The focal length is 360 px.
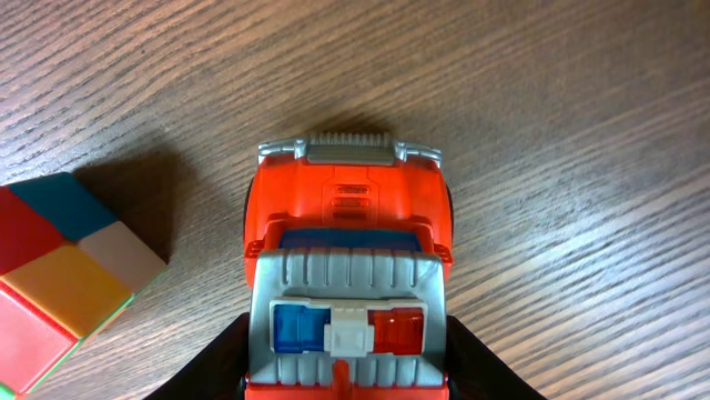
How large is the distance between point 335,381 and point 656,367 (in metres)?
0.158

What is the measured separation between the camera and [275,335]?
76 millimetres

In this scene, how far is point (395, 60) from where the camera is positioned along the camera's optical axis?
123 millimetres

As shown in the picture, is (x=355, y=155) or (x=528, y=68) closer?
(x=355, y=155)

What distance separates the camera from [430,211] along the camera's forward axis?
9.2 cm

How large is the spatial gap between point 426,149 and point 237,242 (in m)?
0.080

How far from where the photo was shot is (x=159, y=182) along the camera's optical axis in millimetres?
131

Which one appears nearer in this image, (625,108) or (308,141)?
(308,141)

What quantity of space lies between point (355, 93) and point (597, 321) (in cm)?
13.5

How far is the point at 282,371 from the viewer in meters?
0.077

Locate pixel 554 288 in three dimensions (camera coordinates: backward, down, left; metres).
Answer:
(-0.143, 0.036, -0.081)

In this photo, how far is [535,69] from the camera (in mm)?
125

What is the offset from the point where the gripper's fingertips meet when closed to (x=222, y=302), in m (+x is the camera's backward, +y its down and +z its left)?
(-0.047, 0.006, 0.051)

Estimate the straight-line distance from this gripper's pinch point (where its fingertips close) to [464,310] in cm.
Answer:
6.8

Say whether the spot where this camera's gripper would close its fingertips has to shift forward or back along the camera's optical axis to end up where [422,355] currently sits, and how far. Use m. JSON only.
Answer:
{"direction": "back", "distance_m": 0.017}

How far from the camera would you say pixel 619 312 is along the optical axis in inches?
5.77

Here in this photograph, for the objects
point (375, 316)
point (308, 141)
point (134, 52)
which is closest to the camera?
point (375, 316)

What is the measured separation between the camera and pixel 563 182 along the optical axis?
0.439ft

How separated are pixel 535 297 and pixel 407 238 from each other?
0.293ft

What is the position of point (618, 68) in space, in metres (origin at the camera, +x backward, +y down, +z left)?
(-0.125, -0.046, -0.094)

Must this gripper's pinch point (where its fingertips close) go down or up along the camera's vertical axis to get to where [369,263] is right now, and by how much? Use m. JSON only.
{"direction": "up", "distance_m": 0.021}

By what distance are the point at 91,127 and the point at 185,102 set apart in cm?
3.5

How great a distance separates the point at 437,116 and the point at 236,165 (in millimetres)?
74

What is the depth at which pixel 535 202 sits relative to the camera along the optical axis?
5.33 inches

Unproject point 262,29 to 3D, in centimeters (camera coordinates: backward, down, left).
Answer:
(-12.0, -5.7, 3.0)

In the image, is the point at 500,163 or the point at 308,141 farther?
the point at 500,163

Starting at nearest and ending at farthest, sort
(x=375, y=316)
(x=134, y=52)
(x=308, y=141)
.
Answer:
1. (x=375, y=316)
2. (x=308, y=141)
3. (x=134, y=52)
